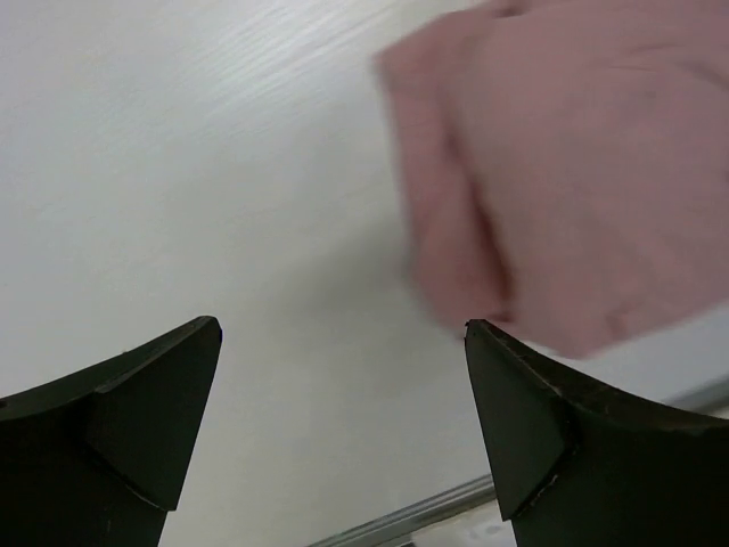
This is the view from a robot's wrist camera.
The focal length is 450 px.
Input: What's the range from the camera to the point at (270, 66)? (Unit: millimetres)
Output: Around 299mm
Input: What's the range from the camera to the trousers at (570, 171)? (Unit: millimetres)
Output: Around 271mm
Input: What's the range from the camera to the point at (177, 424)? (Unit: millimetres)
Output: Around 119mm
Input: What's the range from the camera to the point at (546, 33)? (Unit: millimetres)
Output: Around 264mm
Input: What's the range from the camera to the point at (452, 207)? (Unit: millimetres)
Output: Around 309mm
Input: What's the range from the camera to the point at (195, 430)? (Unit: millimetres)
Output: Around 133mm
